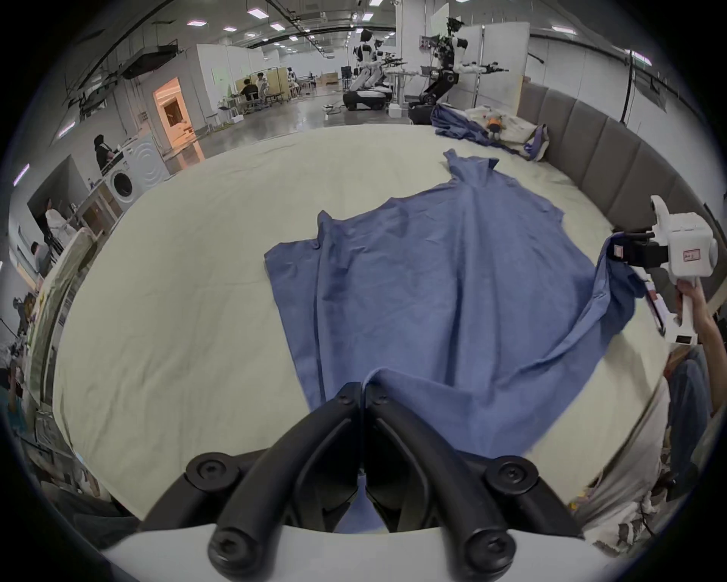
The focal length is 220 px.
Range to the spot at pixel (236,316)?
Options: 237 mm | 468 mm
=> 237 mm
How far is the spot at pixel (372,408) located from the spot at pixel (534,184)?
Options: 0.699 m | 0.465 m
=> 0.699 m
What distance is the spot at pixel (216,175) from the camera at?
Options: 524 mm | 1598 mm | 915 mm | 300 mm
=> 524 mm
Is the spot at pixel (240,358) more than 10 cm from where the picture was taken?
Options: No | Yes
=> Yes
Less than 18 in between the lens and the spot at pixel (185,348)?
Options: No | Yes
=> Yes
